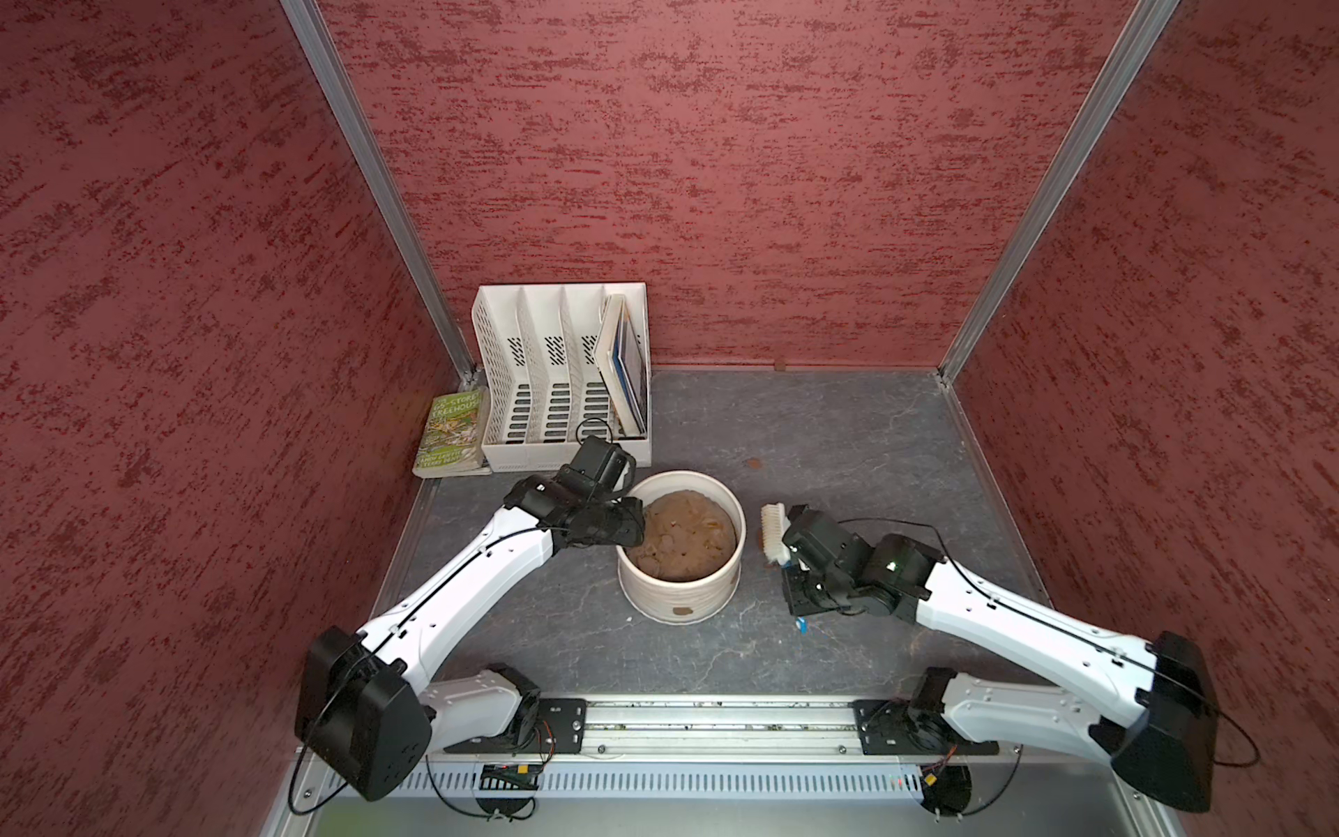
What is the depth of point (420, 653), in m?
0.418
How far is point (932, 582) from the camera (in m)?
0.517
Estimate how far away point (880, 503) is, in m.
1.007
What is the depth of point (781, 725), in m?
0.772
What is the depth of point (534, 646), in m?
0.833
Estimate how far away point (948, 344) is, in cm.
121.9
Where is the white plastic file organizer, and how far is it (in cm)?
(542, 393), 117.6 cm
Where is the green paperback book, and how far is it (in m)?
(452, 443), 1.037 m
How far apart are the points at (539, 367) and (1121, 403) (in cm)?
107.1
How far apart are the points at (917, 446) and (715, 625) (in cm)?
59.1
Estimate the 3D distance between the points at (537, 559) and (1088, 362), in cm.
92.3
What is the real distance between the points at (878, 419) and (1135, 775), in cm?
77.2
